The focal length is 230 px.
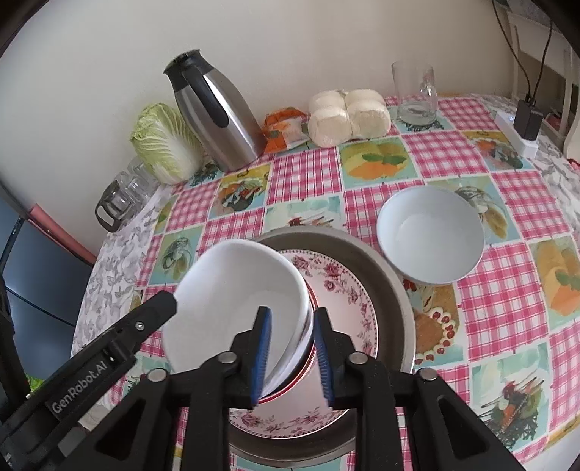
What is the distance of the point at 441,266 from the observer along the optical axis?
0.640 ft

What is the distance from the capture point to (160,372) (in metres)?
0.061

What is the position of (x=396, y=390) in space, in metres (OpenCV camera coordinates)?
(0.037, 0.052, 0.060)

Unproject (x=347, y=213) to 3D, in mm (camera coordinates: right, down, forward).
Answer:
(77, -31, 307)

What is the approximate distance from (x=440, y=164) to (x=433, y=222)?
0.454 ft

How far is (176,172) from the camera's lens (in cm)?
48.6

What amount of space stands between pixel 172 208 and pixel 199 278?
385 mm

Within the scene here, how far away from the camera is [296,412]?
0.512 ft

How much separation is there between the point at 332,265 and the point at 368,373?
5.87 inches

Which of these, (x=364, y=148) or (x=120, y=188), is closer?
(x=364, y=148)

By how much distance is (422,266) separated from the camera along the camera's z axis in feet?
0.674

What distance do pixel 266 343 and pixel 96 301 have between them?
620 mm

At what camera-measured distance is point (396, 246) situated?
221 mm

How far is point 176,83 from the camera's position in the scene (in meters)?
0.329

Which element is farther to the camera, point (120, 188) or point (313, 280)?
point (120, 188)

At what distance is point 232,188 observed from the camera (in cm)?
43.5

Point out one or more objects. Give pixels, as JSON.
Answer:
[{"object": "glass mug", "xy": [416, 93]}]

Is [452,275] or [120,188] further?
[120,188]
